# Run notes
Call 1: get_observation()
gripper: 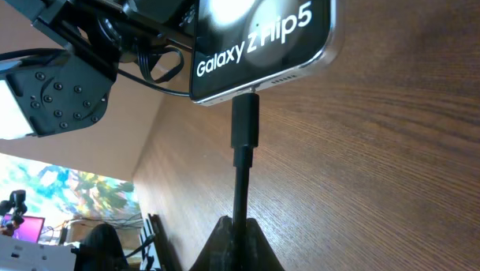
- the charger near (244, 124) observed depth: 9.2 cm
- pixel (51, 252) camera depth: 33.0 cm
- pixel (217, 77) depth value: 10.4 cm
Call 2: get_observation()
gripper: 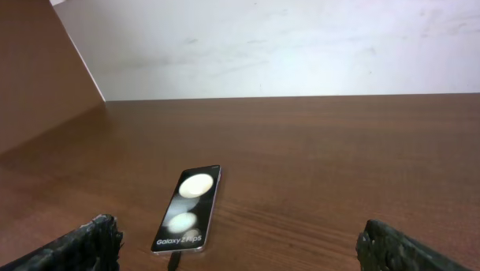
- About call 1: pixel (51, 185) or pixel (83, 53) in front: Pixel (83, 53)
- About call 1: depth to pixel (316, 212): 24.7 cm
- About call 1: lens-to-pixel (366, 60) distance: 25.3 cm
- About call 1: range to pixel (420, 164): 18.7 cm
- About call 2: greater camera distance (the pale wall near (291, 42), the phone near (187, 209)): The pale wall
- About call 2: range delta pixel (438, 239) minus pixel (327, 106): -31.1 cm
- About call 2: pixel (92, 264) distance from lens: 8.1 cm
